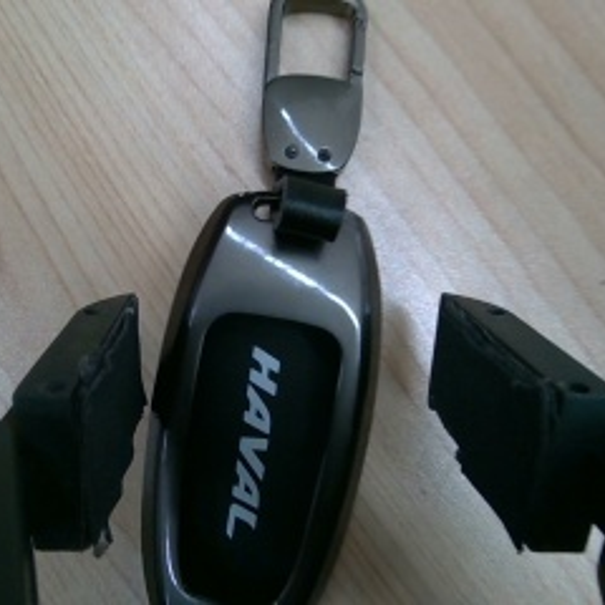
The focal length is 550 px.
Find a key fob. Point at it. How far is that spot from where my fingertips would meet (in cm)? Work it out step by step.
Where the fingertips would meet: at (284, 344), depth ≈ 11.2 cm
Key fob: at (265, 374), depth ≈ 10.0 cm
Forward = object depth - fingertip depth = 10.0 - 11.2 = -1.2 cm
Right of the fingertips ≈ -0.4 cm
Down from the fingertips ≈ 0.5 cm
Straight-line distance = sqrt(forward^2 + right^2 + down^2) = sqrt((-1.2)^2 + (-0.4)^2 + 0.5^2) = 1.4 cm
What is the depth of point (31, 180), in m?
0.122
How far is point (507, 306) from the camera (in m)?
0.117
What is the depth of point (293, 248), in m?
0.099
